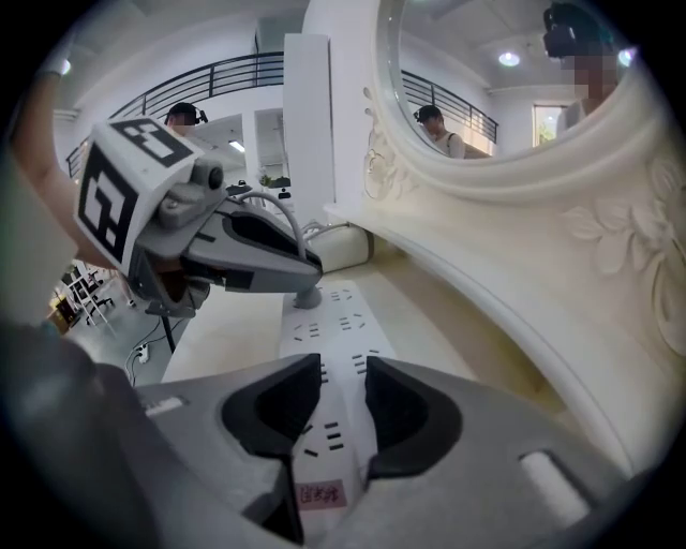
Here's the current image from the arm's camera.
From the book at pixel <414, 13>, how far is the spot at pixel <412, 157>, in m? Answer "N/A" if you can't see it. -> N/A
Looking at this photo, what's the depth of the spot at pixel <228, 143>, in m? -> Around 2.663 m
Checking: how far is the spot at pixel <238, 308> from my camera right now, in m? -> Around 0.203 m
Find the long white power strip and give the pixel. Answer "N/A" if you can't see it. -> <341, 322>
